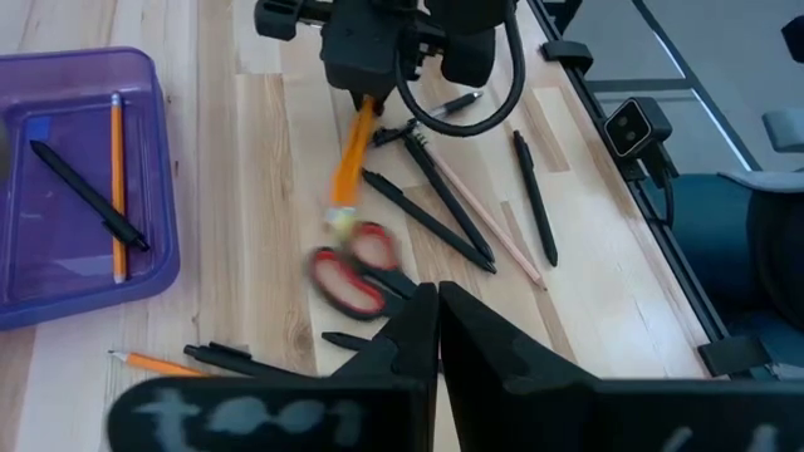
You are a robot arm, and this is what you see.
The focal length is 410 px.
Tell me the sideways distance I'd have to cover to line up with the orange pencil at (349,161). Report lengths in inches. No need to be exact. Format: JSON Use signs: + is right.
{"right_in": -2}
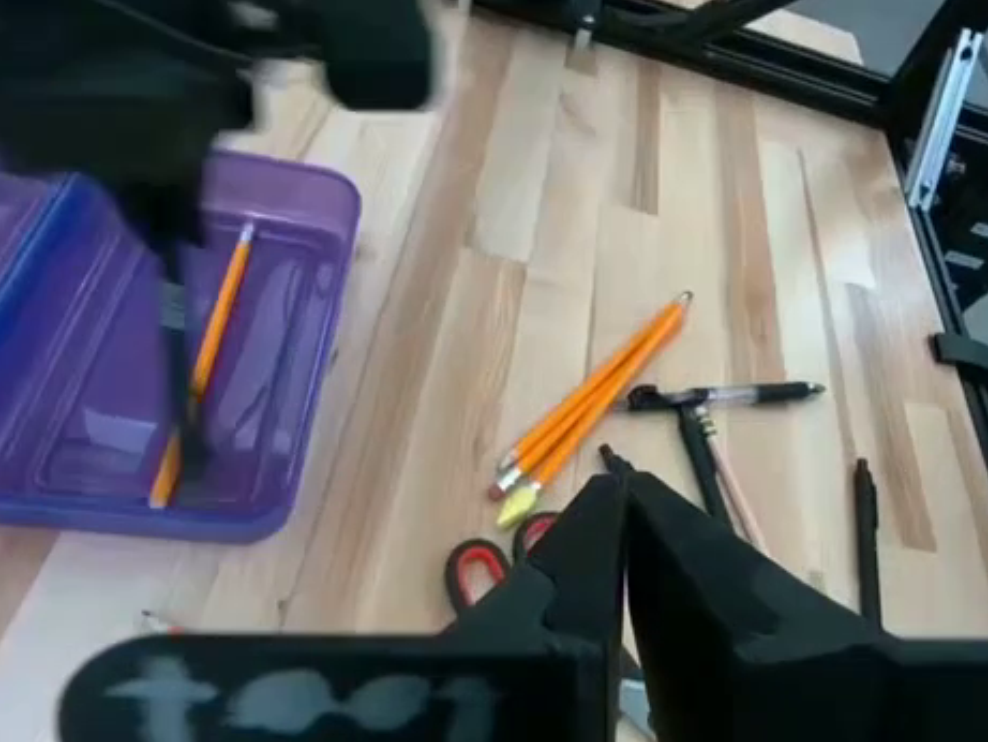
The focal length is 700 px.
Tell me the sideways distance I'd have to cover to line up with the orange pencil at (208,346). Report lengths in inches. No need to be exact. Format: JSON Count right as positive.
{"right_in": -8}
